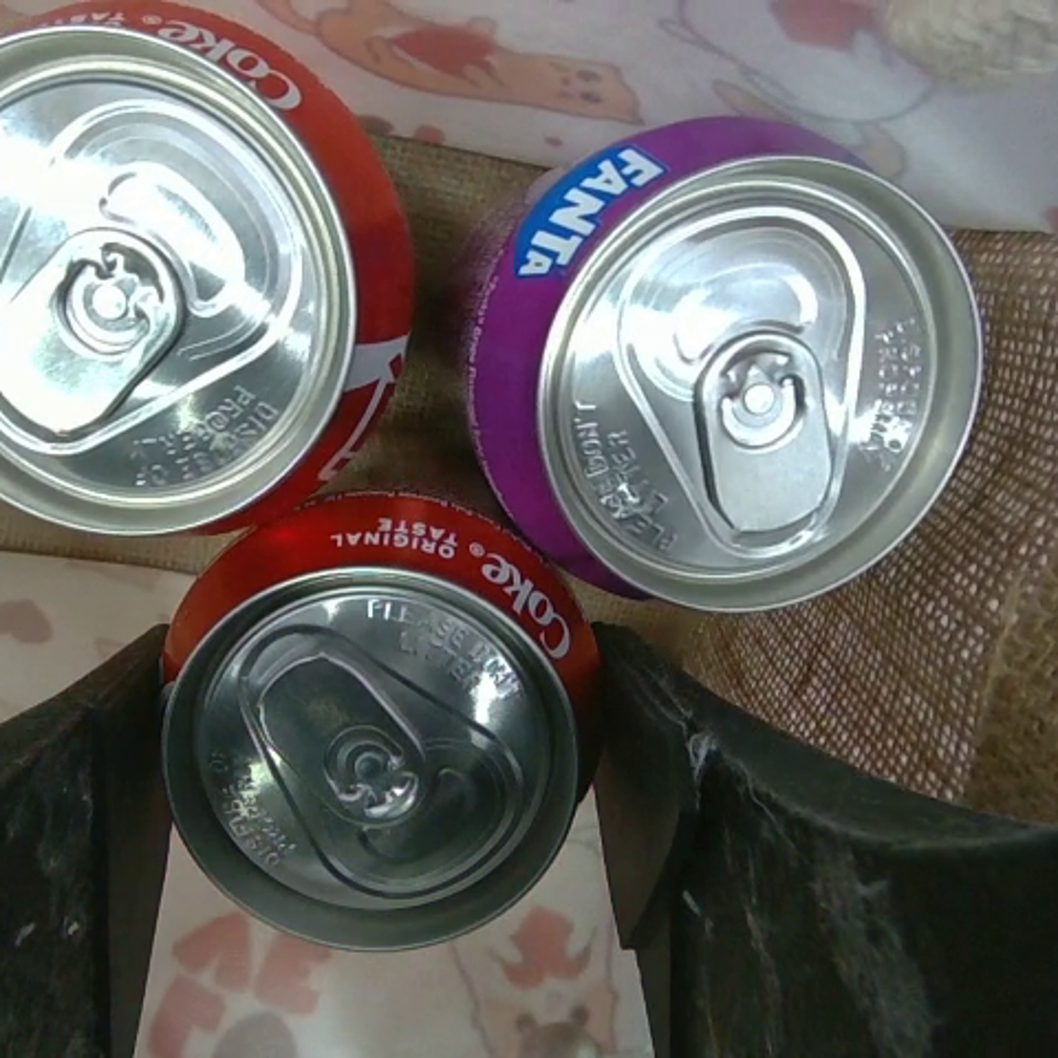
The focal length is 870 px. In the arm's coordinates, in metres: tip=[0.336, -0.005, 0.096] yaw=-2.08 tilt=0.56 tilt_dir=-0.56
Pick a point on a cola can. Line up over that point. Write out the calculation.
Cola can: at (378, 743)
Spot straight below the gripper: (389, 639)
Gap right in the image ~ -0.002 m
Gap up in the image ~ 0.007 m, ignoring height (the point only appears below the landing spot because of the viewpoint)
Image right, in the arm's axes = (cos(yaw), sin(yaw)) = (cos(-2.08), sin(-2.08)) = (-0.487, -0.873)
Image up, in the arm's axes = (-sin(yaw), cos(yaw)) = (0.873, -0.487)
Move = gap right * image right + gap up * image up = -0.002 * (-0.487, -0.873) + 0.007 * (0.873, -0.487) = (0.007, -0.002) m
Target = tip + move = (0.336, -0.005) + (0.007, -0.002) = (0.343, -0.007) m
Distance to move = sqrt(0.007**2 + (-0.002)**2) = 0.007 m
Lined up before moving (within 0.02 m)? 0.007 < 0.02, so yes
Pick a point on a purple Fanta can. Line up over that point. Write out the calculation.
Purple Fanta can: at (717, 320)
Spot straight below the gripper: (389, 639)
Gap right in the image ~ 0.040 m
Gap up in the image ~ 0.056 m
Image right, in the arm's axes = (cos(yaw), sin(yaw)) = (cos(-2.08), sin(-2.08)) = (-0.487, -0.873)
Image up, in the arm's axes = (-sin(yaw), cos(yaw)) = (0.873, -0.487)
Move = gap right * image right + gap up * image up = 0.040 * (-0.487, -0.873) + 0.056 * (0.873, -0.487) = (0.029, -0.062) m
Target = tip + move = (0.336, -0.005) + (0.029, -0.062) = (0.365, -0.067) m
Distance to move = sqrt(0.029**2 + (-0.062)**2) = 0.068 m
Lined up before moving (within 0.02 m)? 0.068 >= 0.02, so no
